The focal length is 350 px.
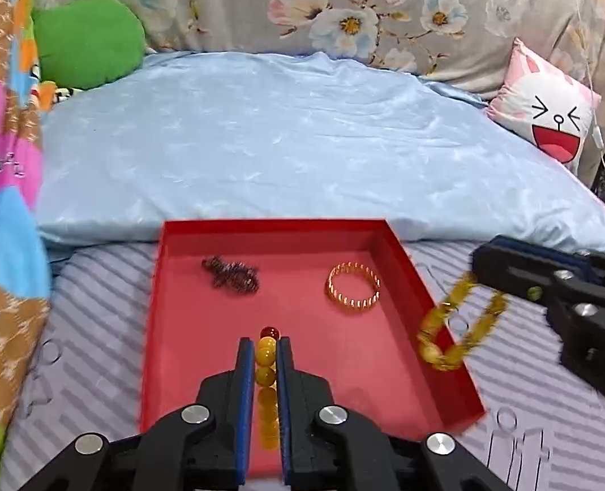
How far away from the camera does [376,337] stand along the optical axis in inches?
12.52

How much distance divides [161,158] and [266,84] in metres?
0.451

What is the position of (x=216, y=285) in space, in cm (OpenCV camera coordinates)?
(-8.5, 4.0, 33.5)

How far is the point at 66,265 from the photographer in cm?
32.9

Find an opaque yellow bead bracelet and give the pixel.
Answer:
[265,387]

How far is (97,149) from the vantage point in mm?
439

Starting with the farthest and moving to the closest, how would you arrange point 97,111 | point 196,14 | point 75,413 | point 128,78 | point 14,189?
point 196,14 > point 128,78 > point 97,111 > point 14,189 > point 75,413

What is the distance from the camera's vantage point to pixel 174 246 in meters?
0.347

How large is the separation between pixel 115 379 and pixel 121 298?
91 millimetres

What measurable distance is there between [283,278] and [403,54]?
1.025 metres

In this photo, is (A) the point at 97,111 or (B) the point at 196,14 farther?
(B) the point at 196,14

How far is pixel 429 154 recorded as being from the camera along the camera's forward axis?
60.2cm

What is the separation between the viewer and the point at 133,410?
0.736 feet

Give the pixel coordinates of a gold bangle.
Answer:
[353, 287]

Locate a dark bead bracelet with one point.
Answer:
(231, 275)

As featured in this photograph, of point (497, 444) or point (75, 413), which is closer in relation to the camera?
point (75, 413)

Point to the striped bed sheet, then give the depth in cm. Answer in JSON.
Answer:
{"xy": [94, 331], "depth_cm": 26.9}

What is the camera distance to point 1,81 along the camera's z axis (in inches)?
12.29

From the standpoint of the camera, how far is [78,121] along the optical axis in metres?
0.513

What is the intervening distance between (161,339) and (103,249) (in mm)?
151

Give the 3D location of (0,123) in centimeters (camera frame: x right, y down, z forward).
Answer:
(-40.1, -17.3, 31.7)
